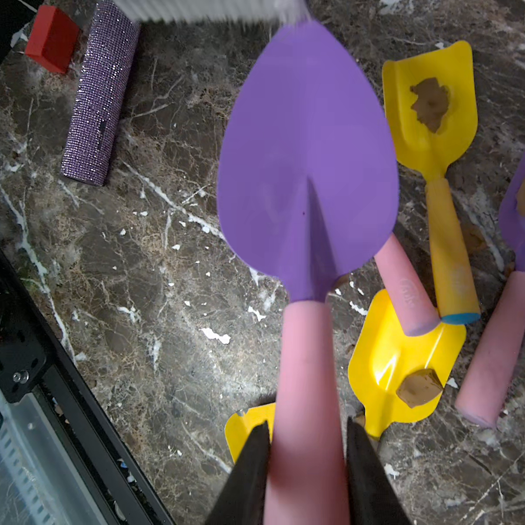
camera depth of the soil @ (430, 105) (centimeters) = 24
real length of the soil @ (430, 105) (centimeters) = 4
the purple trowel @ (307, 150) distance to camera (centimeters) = 10
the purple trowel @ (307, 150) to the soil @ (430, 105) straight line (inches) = 7
